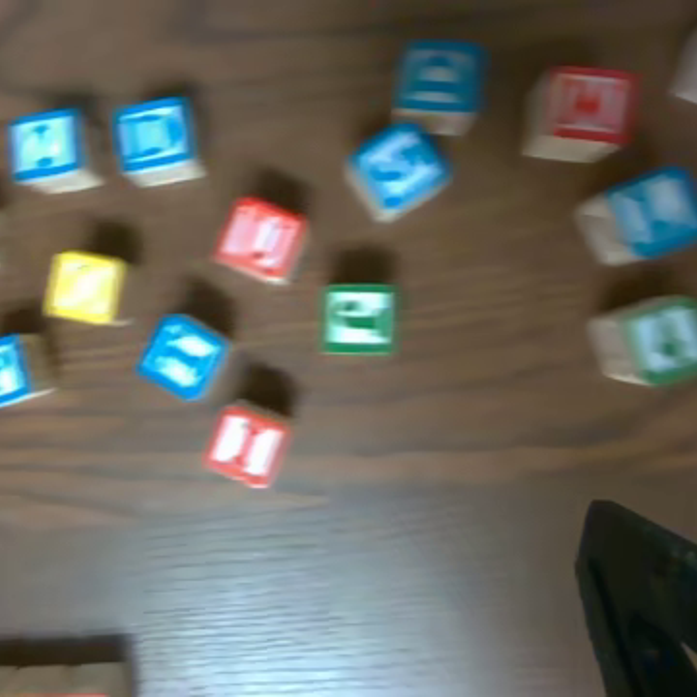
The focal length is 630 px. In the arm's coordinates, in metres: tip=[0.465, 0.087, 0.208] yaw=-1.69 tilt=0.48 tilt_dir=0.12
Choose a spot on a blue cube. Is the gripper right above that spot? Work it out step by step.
Blue cube: at (186, 349)
Going straight down, the gripper lands at: (319, 433)
Gap right in the image ≈ -0.058 m
Gap up in the image ≈ 0.039 m
Image right, in the arm's axes = (cos(yaw), sin(yaw)) = (cos(-1.69), sin(-1.69)) = (-0.119, -0.993)
Image up, in the arm's axes = (-sin(yaw), cos(yaw)) = (0.993, -0.119)
Move = gap right · image right + gap up · image up = -0.058 · (-0.119, -0.993) + 0.039 · (0.993, -0.119) = (0.046, 0.053) m
New position = tip + move = (0.465, 0.087) + (0.046, 0.053) = (0.511, 0.140) m
Distance to move = √(0.046² + 0.053²) = 0.070 m
Lined up (within 0.02 m)? 0.070 ≥ 0.02, so no
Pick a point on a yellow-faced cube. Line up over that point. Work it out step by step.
Yellow-faced cube: at (88, 273)
Going straight down, the gripper lands at: (319, 433)
Gap right in the image ≈ -0.105 m
Gap up in the image ≈ 0.074 m
Image right, in the arm's axes = (cos(yaw), sin(yaw)) = (cos(-1.69), sin(-1.69)) = (-0.119, -0.993)
Image up, in the arm's axes = (-sin(yaw), cos(yaw)) = (0.993, -0.119)
Move = gap right · image right + gap up · image up = -0.105 · (-0.119, -0.993) + 0.074 · (0.993, -0.119) = (0.086, 0.095) m
New position = tip + move = (0.465, 0.087) + (0.086, 0.095) = (0.551, 0.182) m
Distance to move = √(0.086² + 0.095²) = 0.128 m
Lined up before moving (within 0.02 m)? 0.128 ≥ 0.02, so no
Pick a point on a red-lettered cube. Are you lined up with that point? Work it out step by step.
Red-lettered cube: at (260, 244)
Going straight down, the gripper lands at: (319, 433)
Gap right in the image ≈ -0.024 m
Gap up in the image ≈ 0.086 m
Image right, in the arm's axes = (cos(yaw), sin(yaw)) = (cos(-1.69), sin(-1.69)) = (-0.119, -0.993)
Image up, in the arm's axes = (-sin(yaw), cos(yaw)) = (0.993, -0.119)
Move = gap right · image right + gap up · image up = -0.024 · (-0.119, -0.993) + 0.086 · (0.993, -0.119) = (0.088, 0.014) m
New position = tip + move = (0.465, 0.087) + (0.088, 0.014) = (0.553, 0.101) m
Distance to move = √(0.088² + 0.014²) = 0.089 m
Lined up (within 0.02 m)? 0.089 ≥ 0.02, so no
